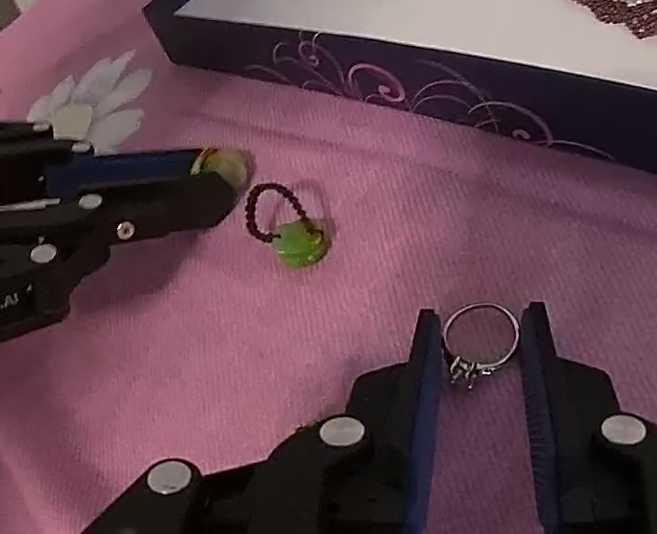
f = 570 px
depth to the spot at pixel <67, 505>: 5.9 in
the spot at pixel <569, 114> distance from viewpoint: 5.2 in
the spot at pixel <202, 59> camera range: 9.4 in
